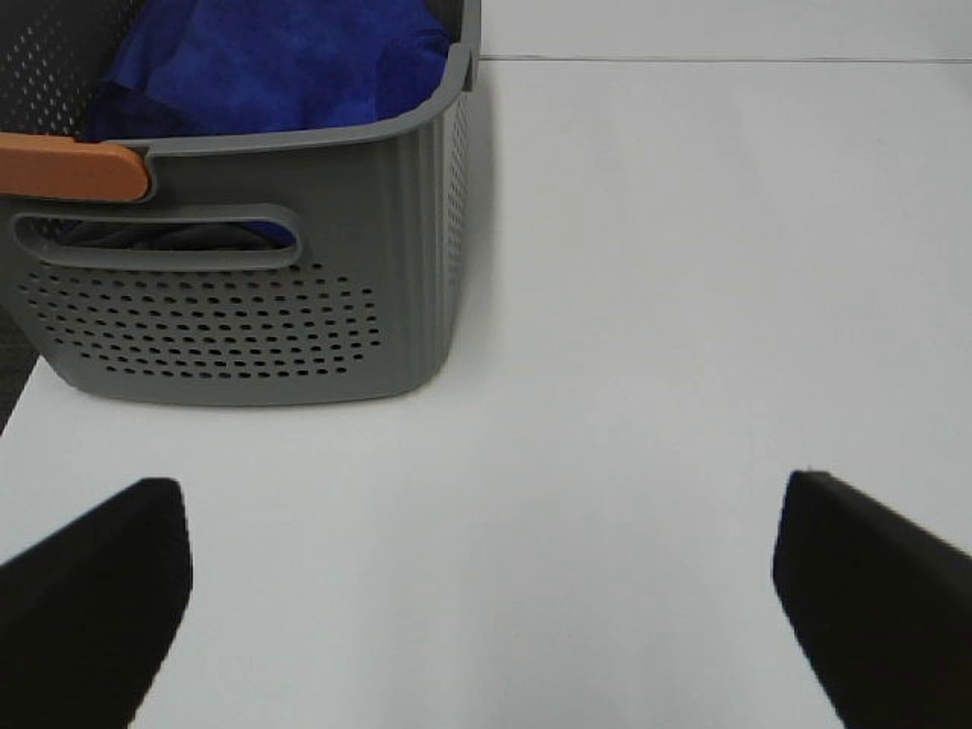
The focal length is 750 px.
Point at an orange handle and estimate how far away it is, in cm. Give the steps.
Pixel: (67, 167)
Edge pixels: (72, 201), (76, 140)
Apparent span = sqrt((76 - 72)**2 + (201 - 140)**2) = 61 px
Real span ~ 2.5 cm
Distance = focal length * real span / apparent span = 750 * 2.5 / 61 = 30.7 cm
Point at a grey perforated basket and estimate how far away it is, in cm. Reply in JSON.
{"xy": [257, 328], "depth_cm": 36.6}
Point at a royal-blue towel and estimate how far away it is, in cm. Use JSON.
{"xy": [281, 63], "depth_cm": 49.3}
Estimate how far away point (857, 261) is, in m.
0.513
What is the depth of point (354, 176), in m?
0.300
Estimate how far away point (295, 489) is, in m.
0.393
